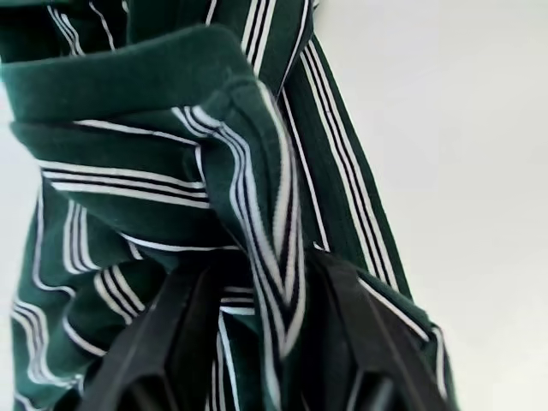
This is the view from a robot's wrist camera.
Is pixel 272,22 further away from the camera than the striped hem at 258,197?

Yes

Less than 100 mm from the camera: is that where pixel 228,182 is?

Yes

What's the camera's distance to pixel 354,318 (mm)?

That's 60 mm.

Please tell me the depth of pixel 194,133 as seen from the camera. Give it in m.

0.078 m from the camera.

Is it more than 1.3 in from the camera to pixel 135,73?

Yes

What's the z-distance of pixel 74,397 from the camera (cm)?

About 7.4 cm.

